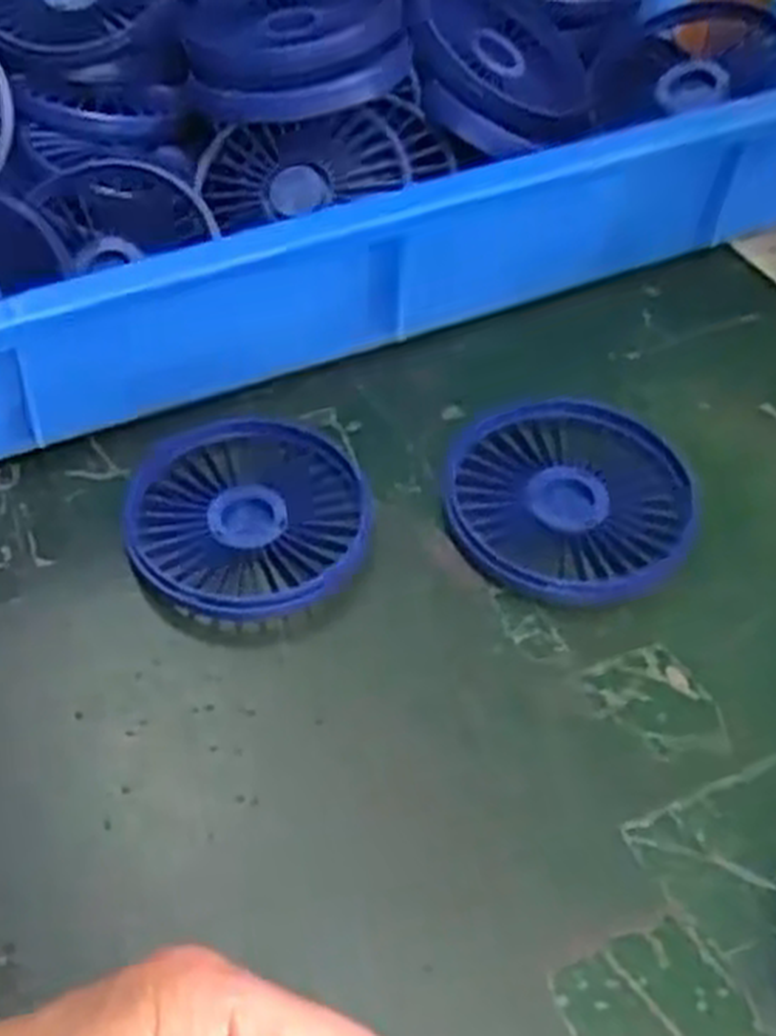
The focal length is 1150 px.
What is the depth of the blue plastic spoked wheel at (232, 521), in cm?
42.2
